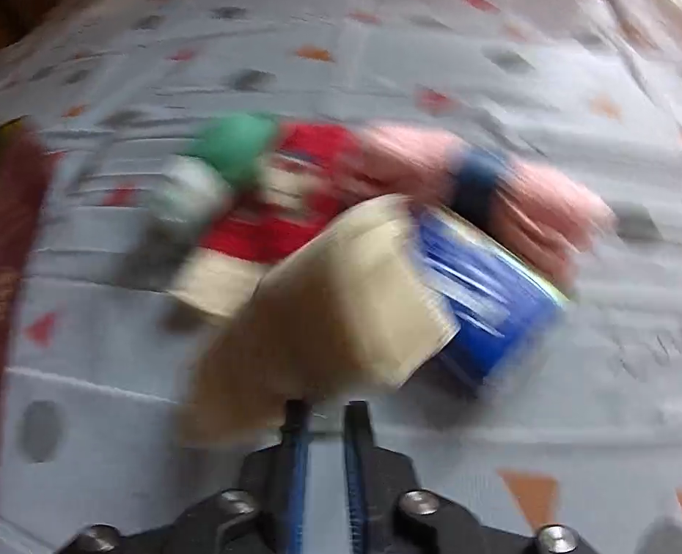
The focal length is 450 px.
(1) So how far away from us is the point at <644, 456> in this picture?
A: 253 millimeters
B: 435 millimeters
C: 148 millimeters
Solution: C
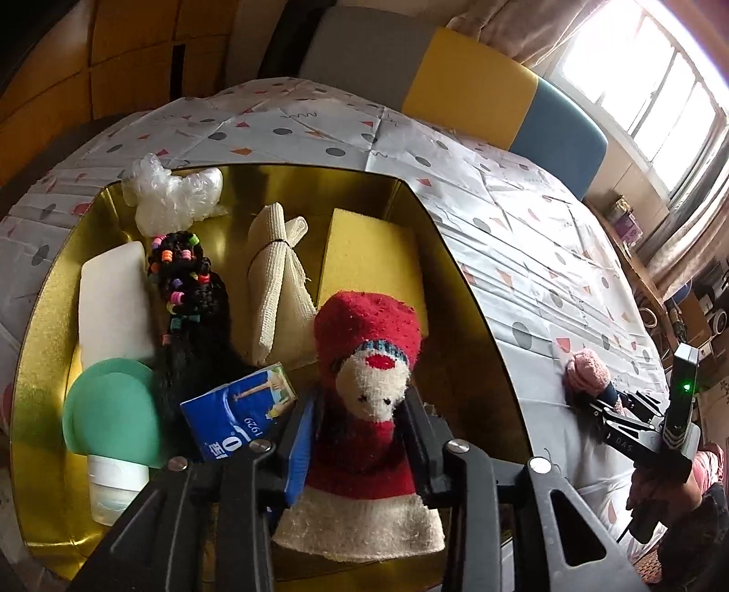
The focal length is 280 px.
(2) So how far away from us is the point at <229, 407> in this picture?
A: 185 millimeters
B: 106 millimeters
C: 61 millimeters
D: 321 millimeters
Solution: B
